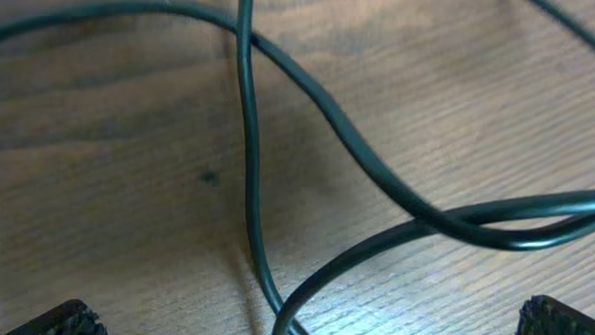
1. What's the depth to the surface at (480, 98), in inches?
6.9 inches from the camera.
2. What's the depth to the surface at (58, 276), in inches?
5.5 inches from the camera.
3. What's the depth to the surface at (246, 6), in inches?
6.3 inches from the camera.
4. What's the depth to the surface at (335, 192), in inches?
6.3 inches from the camera.
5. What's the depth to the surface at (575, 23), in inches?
7.4 inches from the camera.
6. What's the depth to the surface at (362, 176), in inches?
6.4 inches from the camera.
